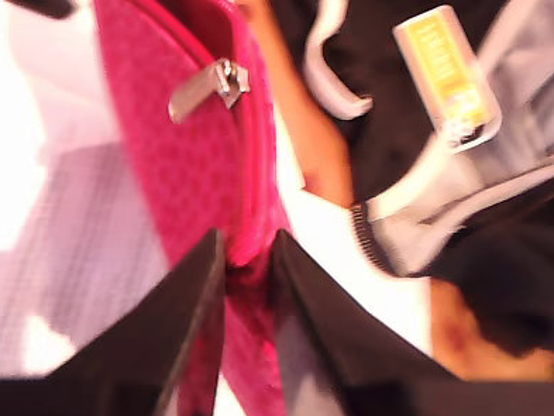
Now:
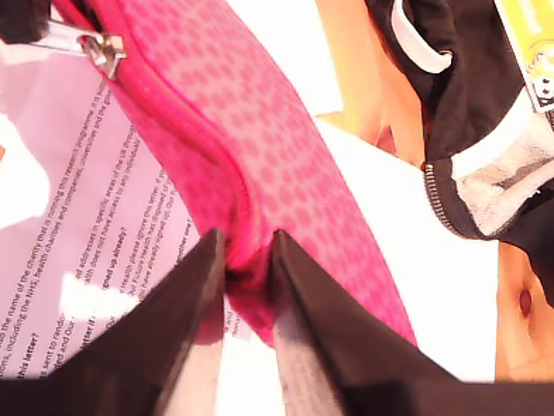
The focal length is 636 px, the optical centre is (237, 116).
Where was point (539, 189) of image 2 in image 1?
[463, 224]
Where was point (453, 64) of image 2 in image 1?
[373, 107]
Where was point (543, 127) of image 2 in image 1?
[461, 165]
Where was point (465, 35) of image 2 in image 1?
[383, 81]
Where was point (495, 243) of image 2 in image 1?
[425, 279]
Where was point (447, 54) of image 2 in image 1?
[367, 97]
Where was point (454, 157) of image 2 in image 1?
[380, 196]
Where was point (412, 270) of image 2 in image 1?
hidden
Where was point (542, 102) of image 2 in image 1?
[462, 140]
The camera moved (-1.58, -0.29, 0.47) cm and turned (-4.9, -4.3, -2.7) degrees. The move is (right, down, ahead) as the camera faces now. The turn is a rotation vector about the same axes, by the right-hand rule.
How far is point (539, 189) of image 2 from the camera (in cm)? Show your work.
In image 1: (463, 224)
Lens distortion: small
Corrected for the turn = (463, 224) rotated by (4.9, 4.3, 2.7) degrees = (511, 183)
Parallax in x = 511 - 539 = -28 px
Pixels from centre = 511 - 237 = 274 px
Depth = (focal length * move right - pixels from centre * move ahead) / parallax = (636 * (-1.58) - 274 * 0.47) / (-28) = (-1004.88 - 128.78) / (-28) = -1133.66 / (-28) = 40.5 cm
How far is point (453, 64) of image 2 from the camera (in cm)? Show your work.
In image 1: (373, 107)
Lens distortion: small
Corrected for the turn = (373, 107) rotated by (4.9, 4.3, 2.7) degrees = (426, 59)
Parallax in x = 426 - 453 = -27 px
Pixels from centre = 426 - 237 = 189 px
Depth = (focal length * move right - pixels from centre * move ahead) / parallax = (636 * (-1.58) - 189 * 0.47) / (-27) = (-1004.88 - 88.83) / (-27) = -1093.71 / (-27) = 40.5 cm
